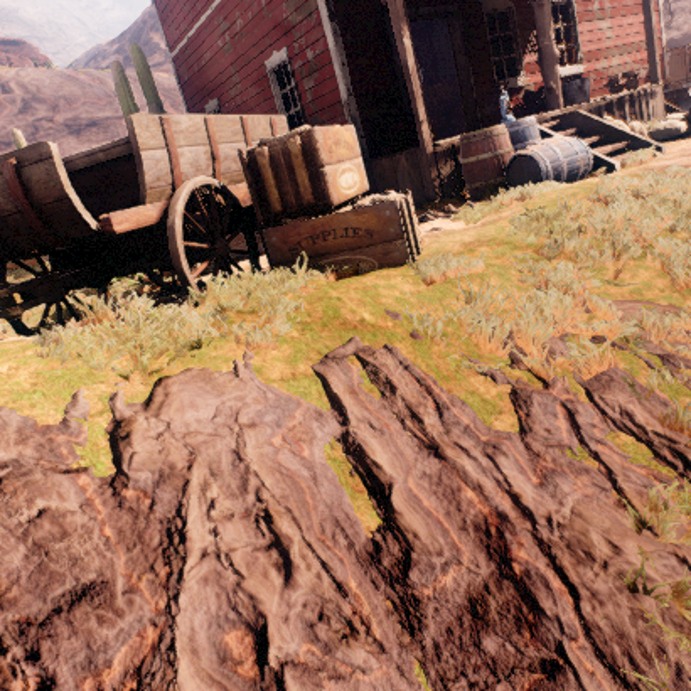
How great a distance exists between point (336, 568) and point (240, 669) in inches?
15.6

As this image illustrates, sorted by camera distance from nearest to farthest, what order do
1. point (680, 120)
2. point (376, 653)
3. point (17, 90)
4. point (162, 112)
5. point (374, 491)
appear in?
point (376, 653) < point (374, 491) < point (680, 120) < point (162, 112) < point (17, 90)

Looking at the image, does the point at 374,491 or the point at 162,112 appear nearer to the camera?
the point at 374,491

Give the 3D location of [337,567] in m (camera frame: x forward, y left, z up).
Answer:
(1.80, 0.02, -0.71)

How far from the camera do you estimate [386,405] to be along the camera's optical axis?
2.42 metres

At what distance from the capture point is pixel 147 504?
1.83m

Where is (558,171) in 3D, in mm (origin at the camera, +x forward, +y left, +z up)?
(6532, -2651, 2176)

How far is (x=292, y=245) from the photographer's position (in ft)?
13.4

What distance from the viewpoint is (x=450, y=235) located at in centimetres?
463

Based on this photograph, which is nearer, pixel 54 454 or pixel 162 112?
pixel 54 454

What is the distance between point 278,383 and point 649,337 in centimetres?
210

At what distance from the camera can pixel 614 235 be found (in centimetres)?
402

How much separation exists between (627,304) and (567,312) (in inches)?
20.8

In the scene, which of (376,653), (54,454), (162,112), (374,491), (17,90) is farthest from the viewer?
(17,90)

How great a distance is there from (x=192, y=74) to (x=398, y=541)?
1479cm

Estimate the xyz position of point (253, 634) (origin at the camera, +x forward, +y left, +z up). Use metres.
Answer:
(1.60, 0.26, -0.81)

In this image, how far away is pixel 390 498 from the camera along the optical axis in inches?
82.5

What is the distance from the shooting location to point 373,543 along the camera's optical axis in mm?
1908

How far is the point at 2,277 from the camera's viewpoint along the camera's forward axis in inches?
173

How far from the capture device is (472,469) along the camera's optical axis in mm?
2293

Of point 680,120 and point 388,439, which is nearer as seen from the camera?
point 388,439

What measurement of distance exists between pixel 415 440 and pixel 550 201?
3.80 metres

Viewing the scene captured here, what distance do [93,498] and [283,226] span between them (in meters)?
2.66
